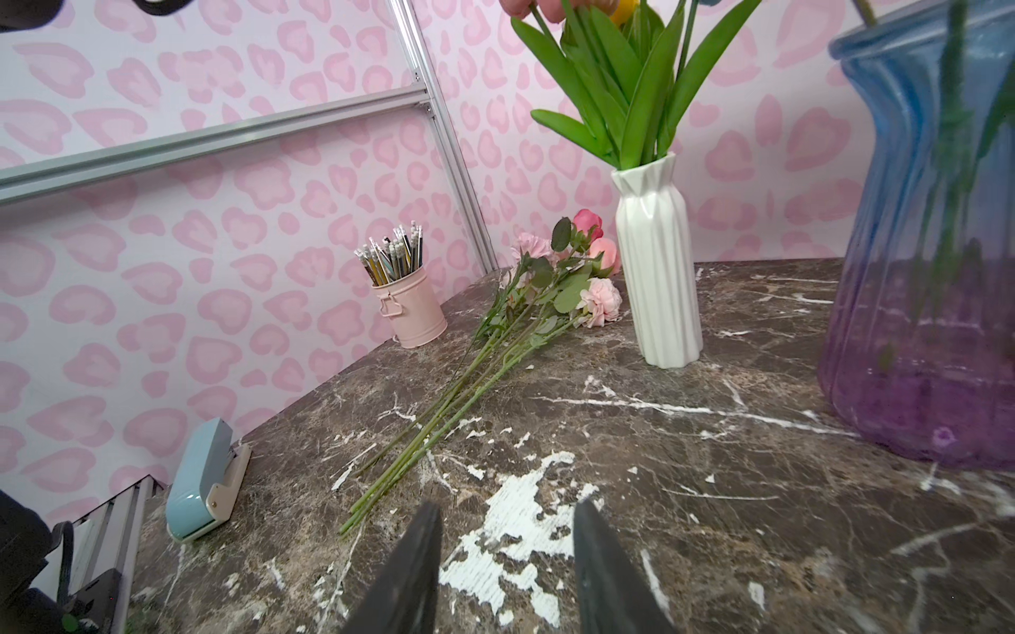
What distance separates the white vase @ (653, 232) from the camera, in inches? 11.7 inches.
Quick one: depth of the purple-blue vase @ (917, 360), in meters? 0.189 meters.
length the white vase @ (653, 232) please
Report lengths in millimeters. 178 millimeters.
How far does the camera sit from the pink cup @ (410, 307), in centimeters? 59.2 centimeters.
